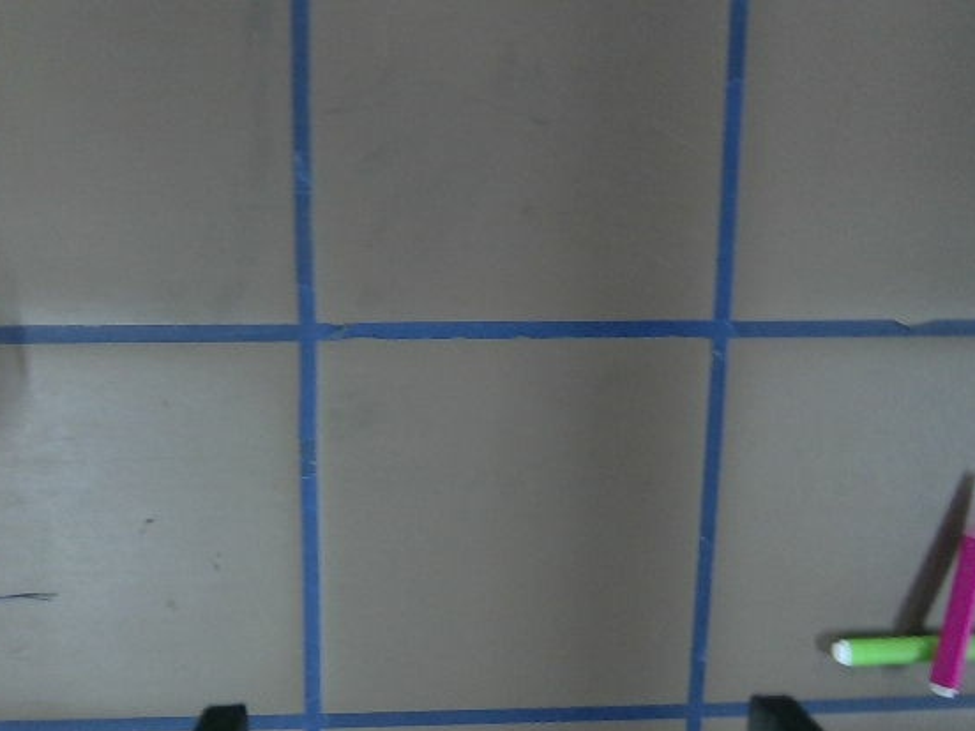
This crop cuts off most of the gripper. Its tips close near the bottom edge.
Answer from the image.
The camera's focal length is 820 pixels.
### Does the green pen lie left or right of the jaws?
Right

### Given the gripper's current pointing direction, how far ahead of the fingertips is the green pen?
33.0 centimetres

